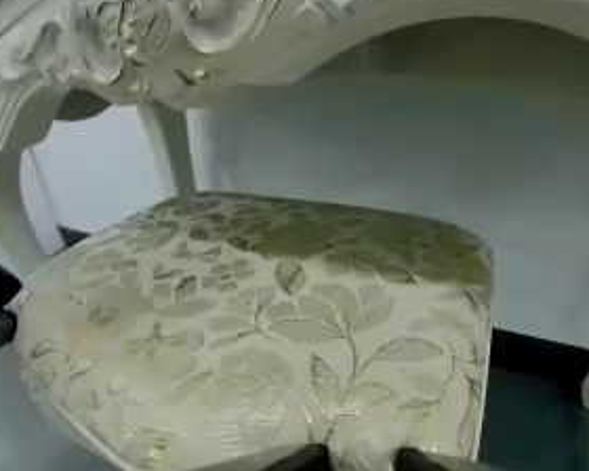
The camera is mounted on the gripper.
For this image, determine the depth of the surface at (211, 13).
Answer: 11.8 centimetres.
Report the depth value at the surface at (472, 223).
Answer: 49.3 centimetres.
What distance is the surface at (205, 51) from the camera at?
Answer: 12.6 centimetres.
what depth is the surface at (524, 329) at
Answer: 50.5 centimetres.
